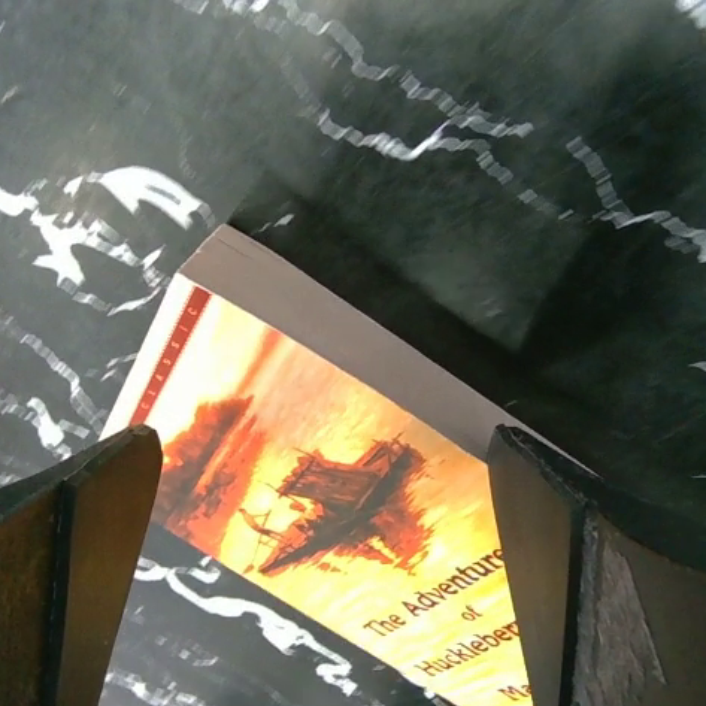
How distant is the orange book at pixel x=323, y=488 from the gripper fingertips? Approx. 0.025 meters
